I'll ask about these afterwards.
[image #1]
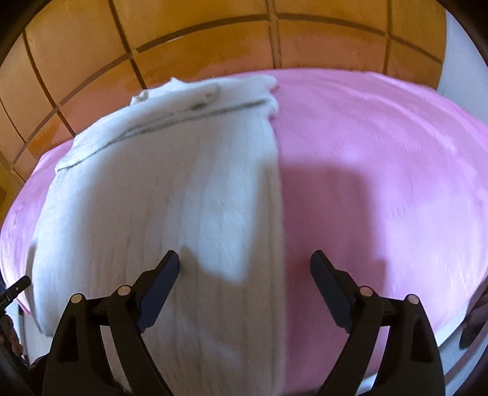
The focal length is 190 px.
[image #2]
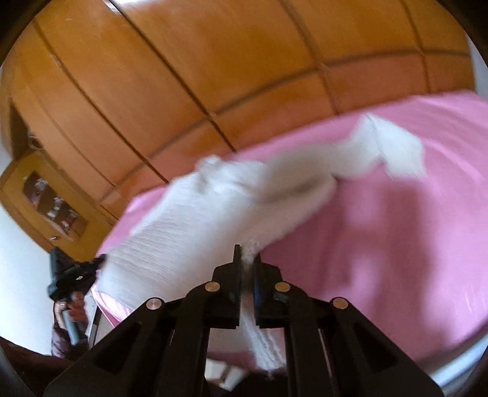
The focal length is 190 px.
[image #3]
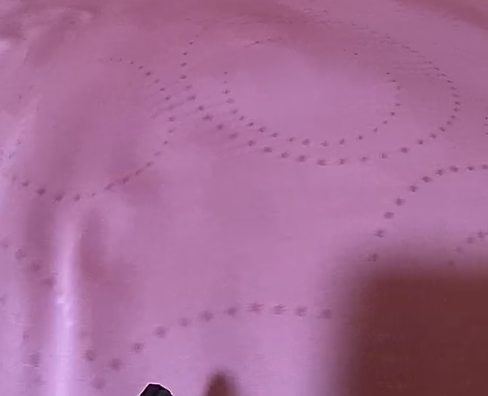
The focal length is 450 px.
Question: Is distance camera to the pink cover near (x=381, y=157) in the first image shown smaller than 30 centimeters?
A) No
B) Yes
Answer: B

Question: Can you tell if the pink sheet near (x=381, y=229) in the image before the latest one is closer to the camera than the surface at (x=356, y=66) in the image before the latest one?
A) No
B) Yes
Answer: B

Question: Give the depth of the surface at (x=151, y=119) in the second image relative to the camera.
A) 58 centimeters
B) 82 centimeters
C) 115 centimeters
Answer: A

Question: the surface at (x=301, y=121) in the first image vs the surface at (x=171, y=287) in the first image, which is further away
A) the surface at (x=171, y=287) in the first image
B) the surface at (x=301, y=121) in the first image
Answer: B

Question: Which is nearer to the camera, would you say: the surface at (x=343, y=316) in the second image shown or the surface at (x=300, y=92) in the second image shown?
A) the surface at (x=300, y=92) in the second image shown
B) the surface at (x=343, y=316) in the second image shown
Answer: B

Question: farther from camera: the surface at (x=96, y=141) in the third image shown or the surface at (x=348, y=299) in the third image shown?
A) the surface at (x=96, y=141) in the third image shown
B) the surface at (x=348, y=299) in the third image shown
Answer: A

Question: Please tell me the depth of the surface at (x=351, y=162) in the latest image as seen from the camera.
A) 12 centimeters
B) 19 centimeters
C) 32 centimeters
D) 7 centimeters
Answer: B

